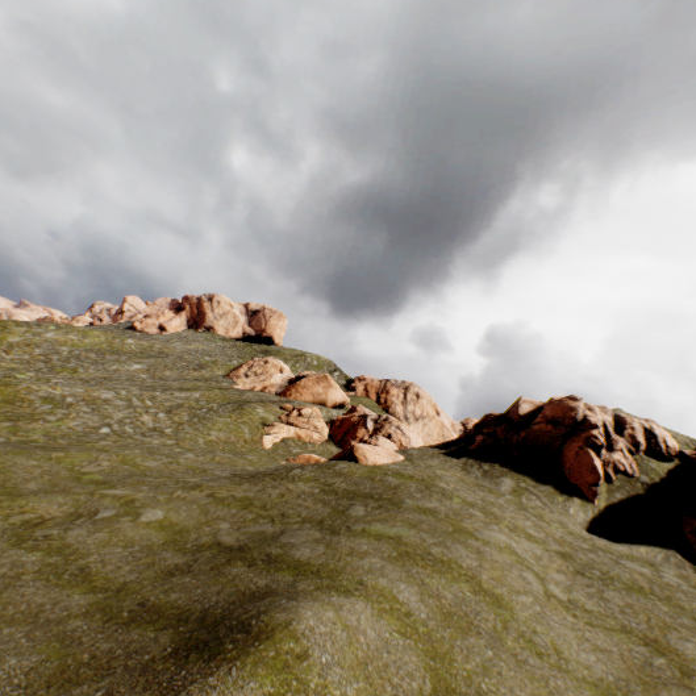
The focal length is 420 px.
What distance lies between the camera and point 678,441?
25.8 metres

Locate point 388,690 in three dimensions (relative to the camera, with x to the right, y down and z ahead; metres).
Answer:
(0.65, 5.49, 6.42)

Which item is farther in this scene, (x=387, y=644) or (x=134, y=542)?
(x=134, y=542)

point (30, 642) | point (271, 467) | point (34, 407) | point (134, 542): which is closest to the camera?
point (30, 642)

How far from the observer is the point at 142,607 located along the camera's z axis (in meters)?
8.26

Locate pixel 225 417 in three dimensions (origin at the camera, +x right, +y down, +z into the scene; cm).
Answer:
(-1210, 707, 4076)

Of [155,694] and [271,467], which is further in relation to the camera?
[271,467]

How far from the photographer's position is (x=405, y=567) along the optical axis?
1063cm

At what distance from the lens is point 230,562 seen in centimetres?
1047

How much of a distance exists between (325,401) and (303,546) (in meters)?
45.9

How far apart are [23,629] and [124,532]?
5.74 meters

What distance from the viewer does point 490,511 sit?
674 inches

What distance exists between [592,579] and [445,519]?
4.84m

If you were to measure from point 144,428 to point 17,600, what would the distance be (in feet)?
91.3

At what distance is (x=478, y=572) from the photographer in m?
11.1

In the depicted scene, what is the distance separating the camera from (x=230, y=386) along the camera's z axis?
61.2m

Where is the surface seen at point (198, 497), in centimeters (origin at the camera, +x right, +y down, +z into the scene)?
(-618, 624, 1677)

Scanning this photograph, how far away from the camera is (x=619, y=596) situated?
12579 mm

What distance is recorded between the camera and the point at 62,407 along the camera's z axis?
111 ft

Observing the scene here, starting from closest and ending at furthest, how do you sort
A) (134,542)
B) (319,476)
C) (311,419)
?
1. (134,542)
2. (319,476)
3. (311,419)

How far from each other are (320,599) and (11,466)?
681 inches

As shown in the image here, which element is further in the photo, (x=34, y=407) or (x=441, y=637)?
(x=34, y=407)

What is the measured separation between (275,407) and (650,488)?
116ft
